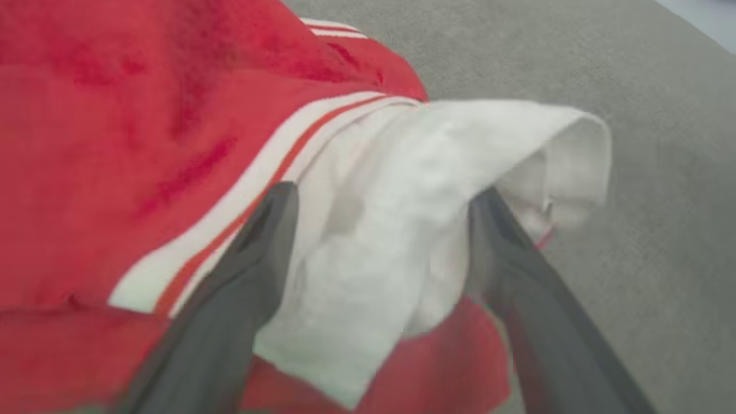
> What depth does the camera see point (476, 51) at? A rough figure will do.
approx. 26 cm
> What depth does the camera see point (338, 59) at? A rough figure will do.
approx. 19 cm
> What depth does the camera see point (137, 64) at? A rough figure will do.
approx. 13 cm
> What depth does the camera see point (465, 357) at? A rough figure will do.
approx. 14 cm
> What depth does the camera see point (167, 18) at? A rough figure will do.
approx. 13 cm
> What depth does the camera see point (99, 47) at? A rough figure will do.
approx. 13 cm
